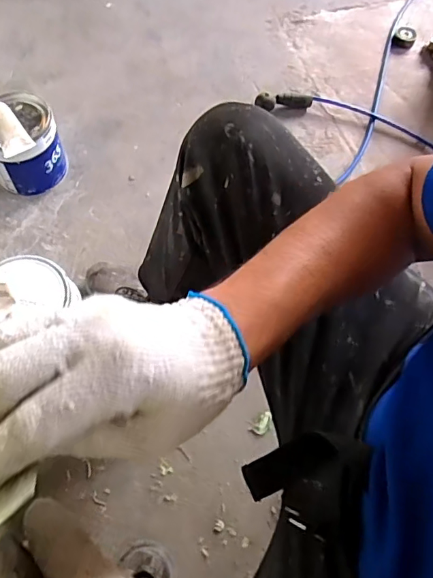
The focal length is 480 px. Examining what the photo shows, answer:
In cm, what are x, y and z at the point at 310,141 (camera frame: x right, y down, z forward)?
(22.0, -35.1, 109.3)

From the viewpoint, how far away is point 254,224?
0.475 m

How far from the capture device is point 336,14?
4.259 feet

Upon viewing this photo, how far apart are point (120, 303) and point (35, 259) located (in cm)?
57.2

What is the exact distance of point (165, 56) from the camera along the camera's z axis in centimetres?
115.5

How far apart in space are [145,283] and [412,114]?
84.0 centimetres

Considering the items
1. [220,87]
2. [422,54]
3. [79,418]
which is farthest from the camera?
[422,54]

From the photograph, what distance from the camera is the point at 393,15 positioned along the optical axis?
136.7cm

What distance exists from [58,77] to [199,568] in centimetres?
105.5

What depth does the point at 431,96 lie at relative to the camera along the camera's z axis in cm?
117.5

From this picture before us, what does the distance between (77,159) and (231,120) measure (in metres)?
0.639

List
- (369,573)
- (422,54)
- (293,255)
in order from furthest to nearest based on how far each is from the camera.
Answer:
(422,54) → (369,573) → (293,255)

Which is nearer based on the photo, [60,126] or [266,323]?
[266,323]

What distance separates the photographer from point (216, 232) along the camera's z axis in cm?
50.0

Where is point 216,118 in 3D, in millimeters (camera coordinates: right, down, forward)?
(0, -183, 488)

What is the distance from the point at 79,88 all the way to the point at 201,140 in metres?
0.770

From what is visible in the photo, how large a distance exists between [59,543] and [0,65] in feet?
4.305

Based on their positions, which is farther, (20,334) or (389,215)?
(389,215)

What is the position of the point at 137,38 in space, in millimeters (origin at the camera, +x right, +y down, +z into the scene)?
(-210, -673, 1200)

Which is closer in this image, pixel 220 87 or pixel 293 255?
pixel 293 255

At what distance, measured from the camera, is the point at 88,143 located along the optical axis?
1.042 m

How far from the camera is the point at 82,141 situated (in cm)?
103.9

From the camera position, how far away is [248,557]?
76.8cm
